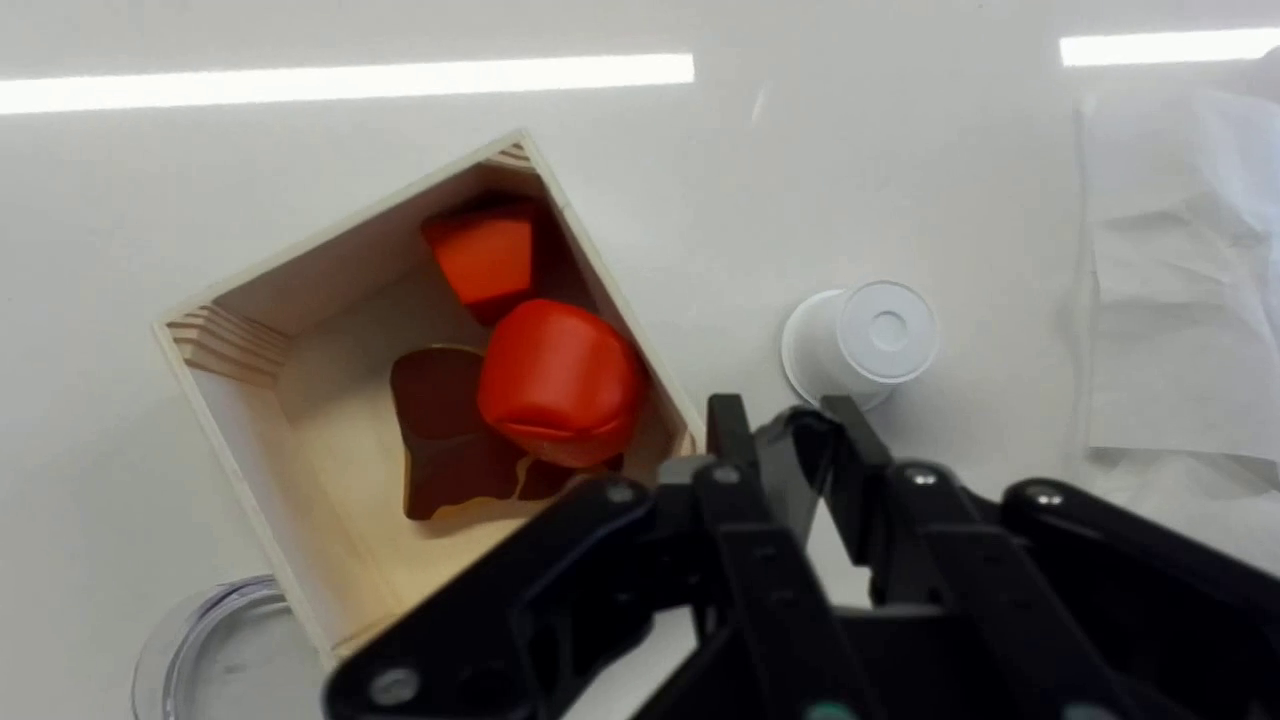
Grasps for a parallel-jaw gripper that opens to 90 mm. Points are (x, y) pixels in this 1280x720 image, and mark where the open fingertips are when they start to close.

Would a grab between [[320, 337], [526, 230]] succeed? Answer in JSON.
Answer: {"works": false, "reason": "too_narrow"}

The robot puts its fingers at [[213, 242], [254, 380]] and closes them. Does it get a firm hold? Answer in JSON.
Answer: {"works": false, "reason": "finger_hits_object"}

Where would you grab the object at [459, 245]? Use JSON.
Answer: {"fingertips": [[440, 397], [639, 287]]}

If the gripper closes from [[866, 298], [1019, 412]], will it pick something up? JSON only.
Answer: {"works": false, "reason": "finger_hits_object"}

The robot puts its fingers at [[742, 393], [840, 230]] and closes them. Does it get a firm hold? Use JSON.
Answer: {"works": false, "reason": "slips"}

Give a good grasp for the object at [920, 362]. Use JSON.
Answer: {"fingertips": [[804, 280], [886, 418]]}

